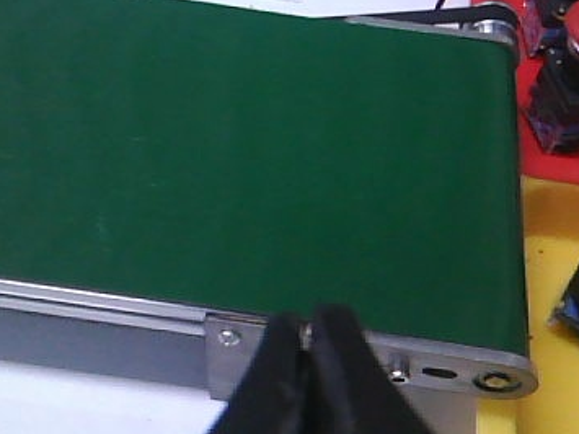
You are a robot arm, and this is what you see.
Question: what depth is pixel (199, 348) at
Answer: 34.0cm

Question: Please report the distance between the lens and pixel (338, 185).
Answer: 30.5cm

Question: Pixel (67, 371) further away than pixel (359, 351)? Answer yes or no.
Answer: yes

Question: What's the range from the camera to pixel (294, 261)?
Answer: 28.6cm

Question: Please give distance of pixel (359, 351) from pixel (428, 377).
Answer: 18.9cm

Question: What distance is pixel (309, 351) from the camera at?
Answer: 10.0cm

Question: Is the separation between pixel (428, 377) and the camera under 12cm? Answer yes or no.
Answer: no

